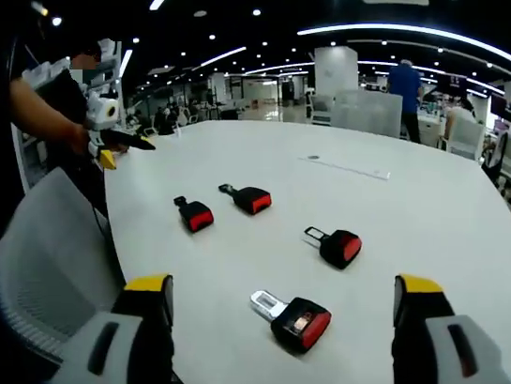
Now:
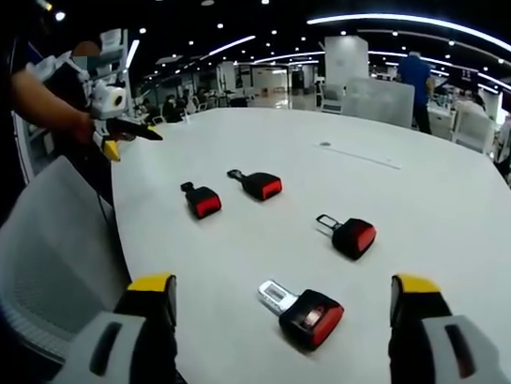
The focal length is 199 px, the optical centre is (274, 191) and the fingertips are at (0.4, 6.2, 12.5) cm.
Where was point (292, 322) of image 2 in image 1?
[283, 327]
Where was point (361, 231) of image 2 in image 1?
[347, 242]
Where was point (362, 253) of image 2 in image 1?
[348, 263]
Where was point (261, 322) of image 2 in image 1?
[253, 328]
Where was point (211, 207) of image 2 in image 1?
[204, 221]
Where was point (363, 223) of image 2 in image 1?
[349, 235]
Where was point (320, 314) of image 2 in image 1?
[308, 319]
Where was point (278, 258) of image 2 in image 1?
[268, 269]
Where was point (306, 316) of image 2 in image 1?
[295, 322]
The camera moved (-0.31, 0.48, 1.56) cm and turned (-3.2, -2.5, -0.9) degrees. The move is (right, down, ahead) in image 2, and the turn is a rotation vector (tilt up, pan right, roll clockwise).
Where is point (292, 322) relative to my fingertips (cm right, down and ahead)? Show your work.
In image 1: (283, 327)
Lens distortion: too large to triangulate
Depth by eye ≈ 14.1 cm
Right of the camera ≈ 1.5 cm
Down from the camera ≈ 11.2 cm
Offset = (right, down, depth) - fingertips = (1.5, 11.2, 14.1) - (0.4, 6.2, 12.5) = (1.1, 5.0, 1.6) cm
Between the fingers? no
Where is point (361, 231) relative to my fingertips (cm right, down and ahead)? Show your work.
In image 1: (347, 242)
Lens distortion: small
Without the rotation = (347, 242) rotated by (3.2, 2.5, 0.9) degrees = (355, 232)
Shift in x = 355 - 361 = -6 px, too small to triangulate
Depth by eye ≈ 22.9 cm
Right of the camera ≈ 10.9 cm
Down from the camera ≈ 5.0 cm
Offset = (right, down, depth) - fingertips = (10.9, 5.0, 22.9) - (0.4, 6.2, 12.5) = (10.5, -1.2, 10.4) cm
Between the fingers? no
